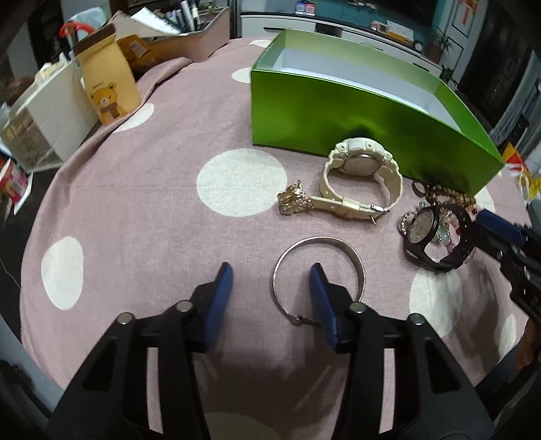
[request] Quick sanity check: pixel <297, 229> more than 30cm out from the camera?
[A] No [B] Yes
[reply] [A] No
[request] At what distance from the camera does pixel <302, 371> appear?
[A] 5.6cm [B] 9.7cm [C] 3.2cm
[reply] [B] 9.7cm
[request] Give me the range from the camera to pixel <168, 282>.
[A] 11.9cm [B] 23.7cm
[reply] [A] 11.9cm
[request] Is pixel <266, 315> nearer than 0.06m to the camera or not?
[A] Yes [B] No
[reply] [B] No
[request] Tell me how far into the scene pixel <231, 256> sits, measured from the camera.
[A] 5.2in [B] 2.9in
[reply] [A] 5.2in
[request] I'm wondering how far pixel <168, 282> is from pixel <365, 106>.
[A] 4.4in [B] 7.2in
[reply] [B] 7.2in
